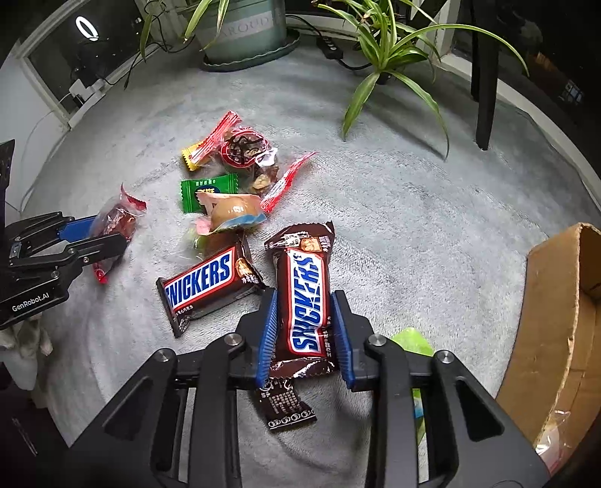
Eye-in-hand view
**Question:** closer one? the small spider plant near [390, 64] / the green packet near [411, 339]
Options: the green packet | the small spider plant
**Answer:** the green packet

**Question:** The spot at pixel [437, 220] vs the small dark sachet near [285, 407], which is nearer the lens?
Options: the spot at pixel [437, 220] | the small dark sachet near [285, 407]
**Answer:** the small dark sachet near [285, 407]

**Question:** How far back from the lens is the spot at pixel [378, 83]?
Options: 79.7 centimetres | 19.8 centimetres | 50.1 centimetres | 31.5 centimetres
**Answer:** 19.8 centimetres

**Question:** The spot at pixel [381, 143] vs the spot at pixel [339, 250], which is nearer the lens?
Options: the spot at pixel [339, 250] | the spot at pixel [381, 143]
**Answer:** the spot at pixel [339, 250]

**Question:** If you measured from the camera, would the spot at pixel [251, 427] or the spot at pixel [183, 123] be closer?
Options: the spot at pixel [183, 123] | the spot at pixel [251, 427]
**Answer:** the spot at pixel [251, 427]

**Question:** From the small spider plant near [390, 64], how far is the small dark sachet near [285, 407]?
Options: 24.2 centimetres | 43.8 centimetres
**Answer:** 24.2 centimetres

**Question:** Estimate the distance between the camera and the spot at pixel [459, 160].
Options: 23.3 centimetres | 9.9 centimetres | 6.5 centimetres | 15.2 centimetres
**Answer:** 15.2 centimetres

